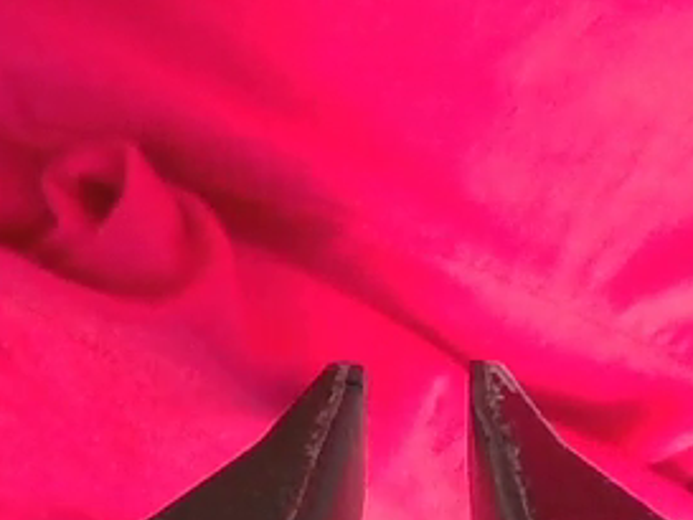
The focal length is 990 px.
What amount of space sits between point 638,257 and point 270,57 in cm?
8.7

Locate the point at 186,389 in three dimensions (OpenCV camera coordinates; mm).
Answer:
(-26, 21, 162)

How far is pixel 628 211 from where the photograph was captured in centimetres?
19.1

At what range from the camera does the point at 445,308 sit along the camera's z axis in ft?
0.600

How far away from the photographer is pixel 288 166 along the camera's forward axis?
162 millimetres

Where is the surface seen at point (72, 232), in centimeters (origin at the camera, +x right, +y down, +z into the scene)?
(-4.1, -0.4, 15.1)

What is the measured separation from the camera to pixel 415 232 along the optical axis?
0.174 meters

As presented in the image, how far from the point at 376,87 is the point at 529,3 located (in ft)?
0.095

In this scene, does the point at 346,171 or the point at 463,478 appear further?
the point at 463,478

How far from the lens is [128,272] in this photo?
15.3 centimetres

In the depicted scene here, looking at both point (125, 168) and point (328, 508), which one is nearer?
point (328, 508)

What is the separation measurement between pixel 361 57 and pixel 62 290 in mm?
59

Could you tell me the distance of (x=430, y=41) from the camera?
162 millimetres

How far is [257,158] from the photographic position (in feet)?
0.524

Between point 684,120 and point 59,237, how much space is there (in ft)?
0.378

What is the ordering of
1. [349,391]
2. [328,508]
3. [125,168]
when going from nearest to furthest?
[328,508], [349,391], [125,168]

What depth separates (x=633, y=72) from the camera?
177mm

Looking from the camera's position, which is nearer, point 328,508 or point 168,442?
point 328,508

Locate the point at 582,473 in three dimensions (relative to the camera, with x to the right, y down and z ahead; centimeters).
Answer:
(2.4, 2.1, 9.8)

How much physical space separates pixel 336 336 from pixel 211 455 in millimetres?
29

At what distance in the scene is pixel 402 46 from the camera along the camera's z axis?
161 mm

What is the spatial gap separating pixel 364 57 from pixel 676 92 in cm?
6.3

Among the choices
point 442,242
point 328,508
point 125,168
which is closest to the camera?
point 328,508
